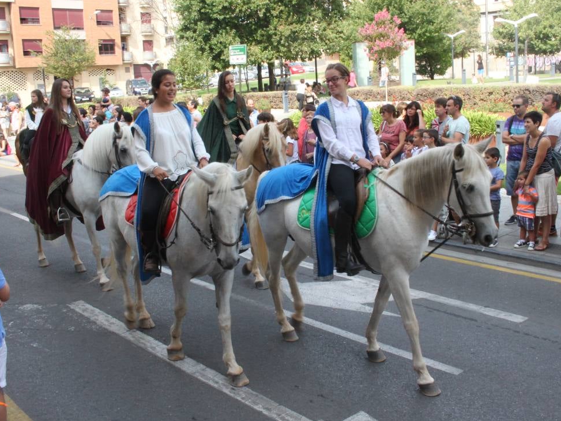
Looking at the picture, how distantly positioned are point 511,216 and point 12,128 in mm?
21342

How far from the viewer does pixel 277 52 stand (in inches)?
1533

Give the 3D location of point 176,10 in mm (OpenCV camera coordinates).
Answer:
(-6787, -13000, 38687)

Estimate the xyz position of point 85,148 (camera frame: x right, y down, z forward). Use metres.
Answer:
(-2.65, -0.84, 8.14)

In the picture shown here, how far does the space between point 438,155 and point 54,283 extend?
5.84m

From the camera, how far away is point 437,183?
5034 millimetres

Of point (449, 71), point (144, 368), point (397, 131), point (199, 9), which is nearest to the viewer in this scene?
point (144, 368)

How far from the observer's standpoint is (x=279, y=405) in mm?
4912

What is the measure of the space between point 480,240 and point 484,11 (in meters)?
80.2

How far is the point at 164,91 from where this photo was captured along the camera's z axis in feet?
18.6

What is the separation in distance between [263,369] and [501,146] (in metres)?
11.4

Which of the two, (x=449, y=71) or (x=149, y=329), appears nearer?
(x=149, y=329)

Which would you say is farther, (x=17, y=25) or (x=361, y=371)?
(x=17, y=25)

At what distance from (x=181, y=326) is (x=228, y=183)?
213 centimetres

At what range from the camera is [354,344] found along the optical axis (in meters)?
6.05

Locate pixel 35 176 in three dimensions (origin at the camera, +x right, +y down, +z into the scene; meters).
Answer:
(-3.56, -0.50, 8.71)

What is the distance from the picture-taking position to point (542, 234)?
31.2 feet

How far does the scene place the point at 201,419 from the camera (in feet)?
15.6

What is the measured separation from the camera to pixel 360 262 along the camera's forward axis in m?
5.58

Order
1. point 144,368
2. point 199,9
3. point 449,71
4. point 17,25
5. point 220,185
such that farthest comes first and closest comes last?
point 449,71 → point 17,25 → point 199,9 → point 144,368 → point 220,185

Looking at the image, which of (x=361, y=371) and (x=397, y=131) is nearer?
(x=361, y=371)

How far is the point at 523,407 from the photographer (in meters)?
4.73

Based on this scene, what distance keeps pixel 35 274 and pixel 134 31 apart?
6123 cm
